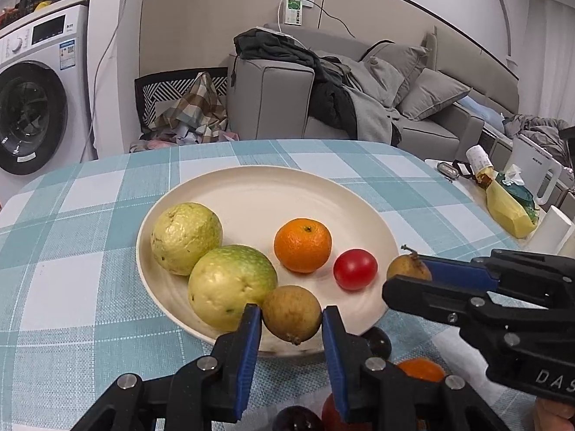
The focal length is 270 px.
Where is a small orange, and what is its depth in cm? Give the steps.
Pixel: (302, 242)
Endpoints: (274, 241), (331, 249)
Size in the image = sqrt((331 - 274)^2 + (249 - 241)^2) = 58 px
Real size: about 4.0 cm
Depth = focal length * real size / size in the image = 270 * 4.0 / 58 = 18.6 cm
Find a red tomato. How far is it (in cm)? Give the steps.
Pixel: (355, 269)
Endpoints: (335, 279), (375, 259)
Size in the image = sqrt((375 - 335)^2 + (279 - 259)^2) = 45 px
Real size: about 3.2 cm
Depth = focal length * real size / size in the image = 270 * 3.2 / 45 = 19.2 cm
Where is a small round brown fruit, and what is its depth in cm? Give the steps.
Pixel: (292, 315)
Endpoints: (279, 338), (304, 288)
Size in the image = sqrt((304 - 279)^2 + (338 - 288)^2) = 56 px
Real size: about 2.6 cm
Depth = focal length * real size / size in the image = 270 * 2.6 / 56 = 12.5 cm
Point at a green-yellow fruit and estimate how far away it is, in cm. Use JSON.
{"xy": [188, 230], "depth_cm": 15.3}
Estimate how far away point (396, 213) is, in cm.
28.7
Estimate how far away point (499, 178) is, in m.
0.555
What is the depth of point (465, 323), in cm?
9.6
